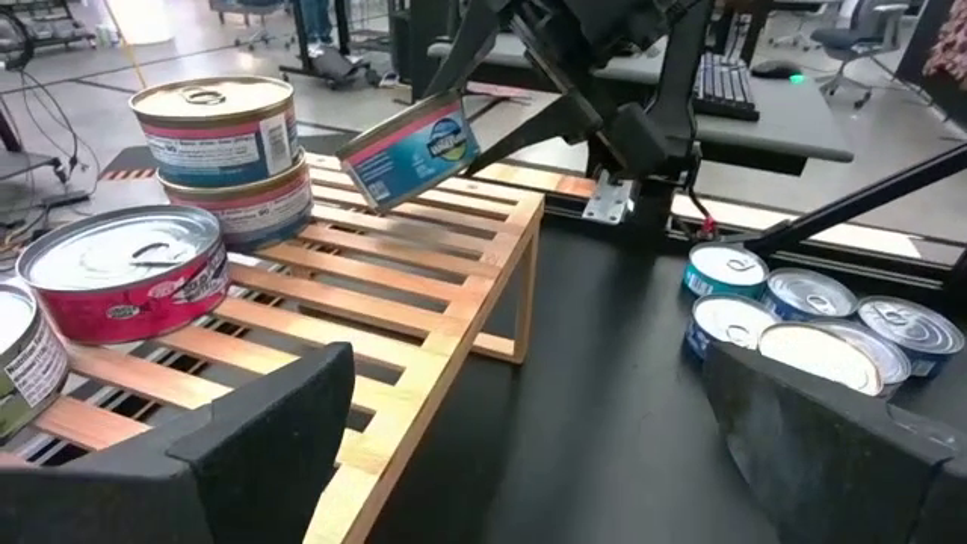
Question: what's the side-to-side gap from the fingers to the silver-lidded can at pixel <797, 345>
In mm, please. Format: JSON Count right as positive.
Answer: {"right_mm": 237}

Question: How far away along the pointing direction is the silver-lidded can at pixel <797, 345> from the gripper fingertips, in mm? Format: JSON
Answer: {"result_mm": 251}

